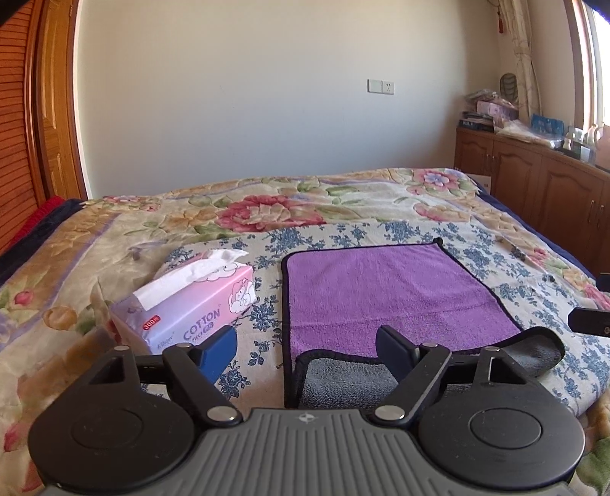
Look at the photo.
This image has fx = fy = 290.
1. Distance, the purple microfibre towel located at (397, 294) to the floral bed located at (267, 206)? Write numbers in words.
Forty-eight centimetres.
2. Tell me how far into the scene the purple microfibre towel located at (397, 294) sits, measured from the camera. Write numbers in words.
Thirty-five centimetres.
3. How far is it from point (435, 39) over to point (209, 206)? Write numbers in words.
One hundred seventy-six centimetres.
4. Find the real distance, not the image one, between point (322, 390) and point (357, 311). Write numbers in words.
Fourteen centimetres.
5. How far is point (134, 125) away from point (354, 93)? Write numbers in words.
One hundred thirty-two centimetres.
6. Depth reading at the floral bed located at (267, 206)? Write numbers in words.
Seventy-four centimetres.
